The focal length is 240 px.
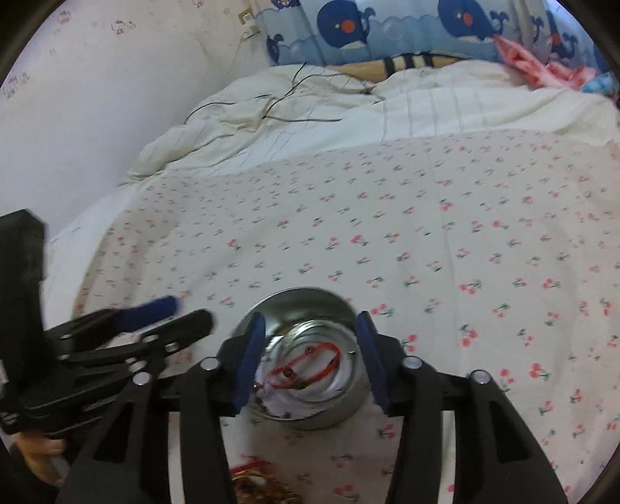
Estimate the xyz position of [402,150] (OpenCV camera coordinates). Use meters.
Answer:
(0.143, -0.170, 0.325)

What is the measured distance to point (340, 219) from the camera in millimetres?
280

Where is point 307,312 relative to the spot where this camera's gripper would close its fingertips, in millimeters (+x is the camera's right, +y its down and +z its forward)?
(-4, 7, 61)

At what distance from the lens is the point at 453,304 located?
0.16 m

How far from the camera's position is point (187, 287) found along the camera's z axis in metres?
0.28

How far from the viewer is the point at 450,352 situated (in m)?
0.14

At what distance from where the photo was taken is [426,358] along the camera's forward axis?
145mm

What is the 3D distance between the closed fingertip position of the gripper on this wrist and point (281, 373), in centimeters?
6.7

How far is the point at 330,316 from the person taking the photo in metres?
0.18

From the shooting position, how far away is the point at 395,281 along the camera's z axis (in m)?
0.20

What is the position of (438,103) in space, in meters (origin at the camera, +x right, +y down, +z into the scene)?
(0.274, -0.337, 0.378)

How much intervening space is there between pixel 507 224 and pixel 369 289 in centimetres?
16.4

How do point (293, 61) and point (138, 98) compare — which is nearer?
point (138, 98)

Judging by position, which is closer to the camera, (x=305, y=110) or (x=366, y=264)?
(x=366, y=264)

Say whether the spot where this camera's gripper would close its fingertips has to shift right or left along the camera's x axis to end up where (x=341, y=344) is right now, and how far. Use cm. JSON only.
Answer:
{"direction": "right", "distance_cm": 2.2}

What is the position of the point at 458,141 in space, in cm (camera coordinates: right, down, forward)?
(22.8, -18.3, 28.4)

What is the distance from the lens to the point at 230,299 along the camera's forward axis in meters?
0.25

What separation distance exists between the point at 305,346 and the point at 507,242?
0.689 ft

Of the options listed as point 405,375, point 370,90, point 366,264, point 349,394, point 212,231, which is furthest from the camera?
point 370,90

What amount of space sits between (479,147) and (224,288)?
407 millimetres

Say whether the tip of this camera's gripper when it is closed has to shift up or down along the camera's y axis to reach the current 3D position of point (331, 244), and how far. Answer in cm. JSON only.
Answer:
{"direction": "up", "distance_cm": 5.3}

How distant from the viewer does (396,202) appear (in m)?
0.26

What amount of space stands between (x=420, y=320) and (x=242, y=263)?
21.0cm

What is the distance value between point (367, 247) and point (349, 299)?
0.06 meters

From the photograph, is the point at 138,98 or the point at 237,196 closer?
the point at 237,196

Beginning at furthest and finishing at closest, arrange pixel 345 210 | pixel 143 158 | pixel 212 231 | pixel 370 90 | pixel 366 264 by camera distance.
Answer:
pixel 370 90 → pixel 143 158 → pixel 212 231 → pixel 345 210 → pixel 366 264

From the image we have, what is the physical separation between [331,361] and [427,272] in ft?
0.36
